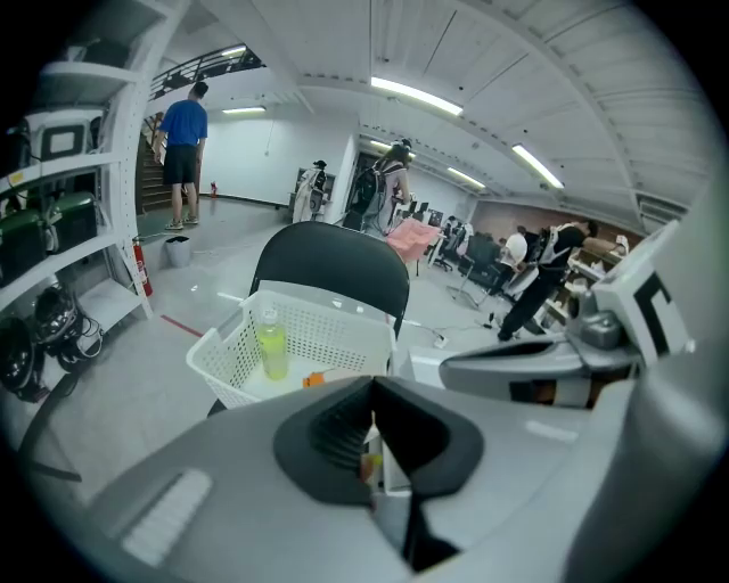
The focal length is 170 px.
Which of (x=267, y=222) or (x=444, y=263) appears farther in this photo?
(x=444, y=263)

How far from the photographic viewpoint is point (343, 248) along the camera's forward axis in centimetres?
45.9

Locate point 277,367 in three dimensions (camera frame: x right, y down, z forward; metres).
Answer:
(-0.228, 0.187, 0.369)

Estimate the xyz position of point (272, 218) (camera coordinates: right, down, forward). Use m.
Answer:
(-1.989, -1.486, 3.054)

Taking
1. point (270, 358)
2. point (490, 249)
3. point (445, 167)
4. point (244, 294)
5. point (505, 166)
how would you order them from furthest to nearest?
point (445, 167), point (505, 166), point (490, 249), point (244, 294), point (270, 358)

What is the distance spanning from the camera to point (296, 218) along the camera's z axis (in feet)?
10.485

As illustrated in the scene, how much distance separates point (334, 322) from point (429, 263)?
135.91 inches

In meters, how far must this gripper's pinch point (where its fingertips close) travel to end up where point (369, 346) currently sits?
0.345

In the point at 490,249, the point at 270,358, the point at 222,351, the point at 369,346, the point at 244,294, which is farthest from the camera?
the point at 490,249

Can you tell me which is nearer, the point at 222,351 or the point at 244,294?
the point at 222,351

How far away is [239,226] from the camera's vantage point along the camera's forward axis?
220.6 cm

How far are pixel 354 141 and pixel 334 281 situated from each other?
4.953 metres

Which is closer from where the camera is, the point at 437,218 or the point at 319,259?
the point at 319,259

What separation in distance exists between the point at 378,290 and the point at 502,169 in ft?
16.281

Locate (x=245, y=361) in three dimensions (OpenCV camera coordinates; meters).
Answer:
(-0.303, 0.171, 0.344)

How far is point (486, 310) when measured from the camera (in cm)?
245.9

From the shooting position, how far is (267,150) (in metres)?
2.984

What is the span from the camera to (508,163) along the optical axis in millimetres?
2594

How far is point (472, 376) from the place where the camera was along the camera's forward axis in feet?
0.335

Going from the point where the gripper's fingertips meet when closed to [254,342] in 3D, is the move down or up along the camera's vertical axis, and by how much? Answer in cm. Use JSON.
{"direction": "down", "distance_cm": 7.7}

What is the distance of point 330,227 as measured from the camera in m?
0.454

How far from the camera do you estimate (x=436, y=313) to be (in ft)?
6.156

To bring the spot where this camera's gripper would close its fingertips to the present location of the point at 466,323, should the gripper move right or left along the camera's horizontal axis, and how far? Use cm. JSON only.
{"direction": "right", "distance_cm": 112.0}

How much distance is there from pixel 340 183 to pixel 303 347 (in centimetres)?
429.1

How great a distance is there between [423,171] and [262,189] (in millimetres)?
4630

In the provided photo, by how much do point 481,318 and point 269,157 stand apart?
533.3cm

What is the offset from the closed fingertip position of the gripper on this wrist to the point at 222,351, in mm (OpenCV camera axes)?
(-298, 65, 154)
